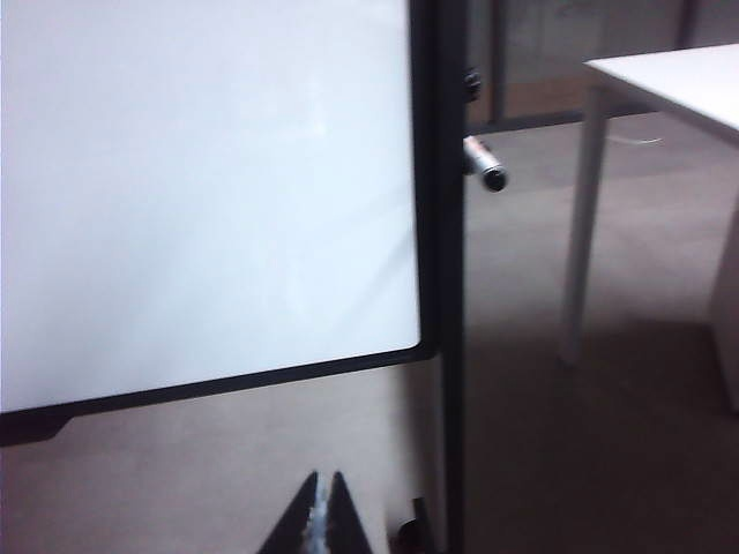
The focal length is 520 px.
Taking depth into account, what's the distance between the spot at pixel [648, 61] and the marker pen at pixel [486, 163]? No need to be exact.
Around 37 in
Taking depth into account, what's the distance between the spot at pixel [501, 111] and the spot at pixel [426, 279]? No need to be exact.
Around 114 in
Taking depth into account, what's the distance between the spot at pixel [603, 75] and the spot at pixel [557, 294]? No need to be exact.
Around 32 in
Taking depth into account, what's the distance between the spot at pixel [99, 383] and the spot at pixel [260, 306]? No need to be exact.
Around 6 in
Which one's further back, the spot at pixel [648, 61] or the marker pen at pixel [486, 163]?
The spot at pixel [648, 61]
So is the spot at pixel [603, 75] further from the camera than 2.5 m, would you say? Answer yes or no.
No
